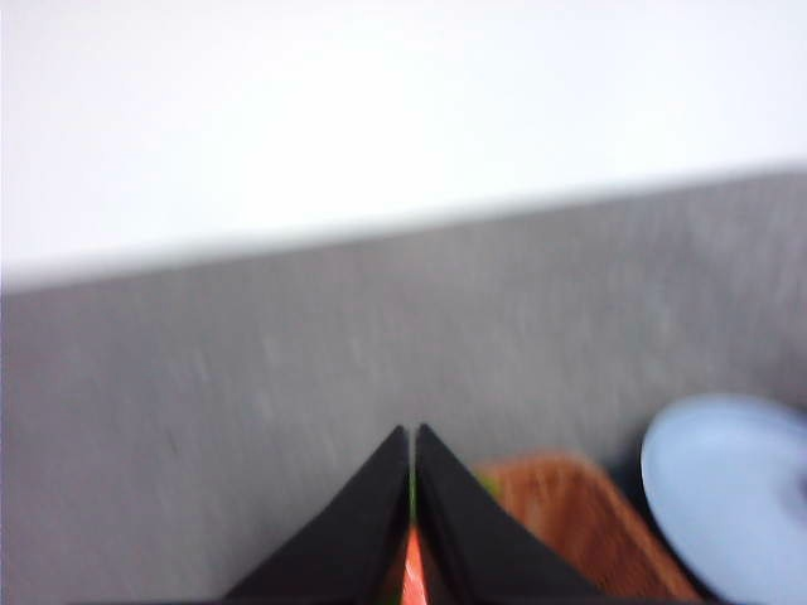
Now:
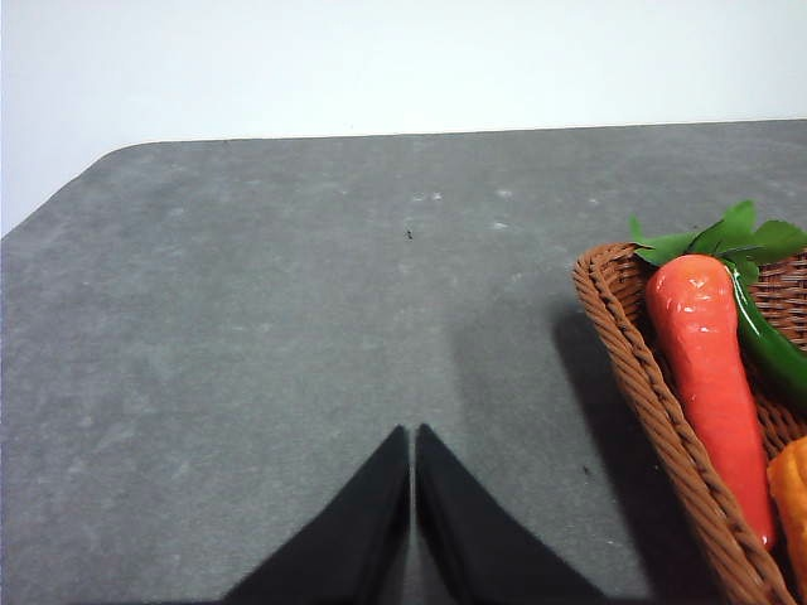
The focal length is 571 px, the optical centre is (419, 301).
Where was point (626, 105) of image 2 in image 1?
[390, 218]
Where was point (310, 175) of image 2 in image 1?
[60, 348]
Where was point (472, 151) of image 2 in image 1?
[244, 287]
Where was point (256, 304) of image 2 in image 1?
out of view
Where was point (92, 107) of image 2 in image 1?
out of view
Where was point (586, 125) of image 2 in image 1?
[357, 238]
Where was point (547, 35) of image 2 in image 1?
[306, 167]
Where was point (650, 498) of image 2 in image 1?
out of view
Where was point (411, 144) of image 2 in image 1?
[179, 279]
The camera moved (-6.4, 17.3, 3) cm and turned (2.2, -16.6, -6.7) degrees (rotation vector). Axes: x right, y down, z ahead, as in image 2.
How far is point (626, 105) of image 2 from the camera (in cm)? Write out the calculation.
In image 1: (390, 218)
Lens distortion: small
Corrected for the turn = (390, 218) rotated by (-2.2, 16.6, 6.7) degrees = (566, 245)
Parallax in y = 245 - 105 = 140 px
Pixels from centre = 245 - 301 = -56 px
Depth = (focal length * move down - pixels from centre * move ahead) / parallax = (571 * 17.3 - (-56) * 3) / 140 = (9878.3 - (-168)) / 140 = 10046.3 / 140 = 71.8 cm
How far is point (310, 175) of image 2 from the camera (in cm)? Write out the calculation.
In image 1: (60, 348)
Lens distortion: small
Corrected for the turn = (60, 348) rotated by (-2.2, 16.6, 6.7) degrees = (255, 335)
Parallax in y = 335 - 175 = 160 px
Pixels from centre = 335 - 301 = 34 px
Depth = (focal length * move down - pixels from centre * move ahead) / parallax = (571 * 17.3 - 34 * 3) / 160 = (9878.3 - 102) / 160 = 9776.3 / 160 = 61.1 cm
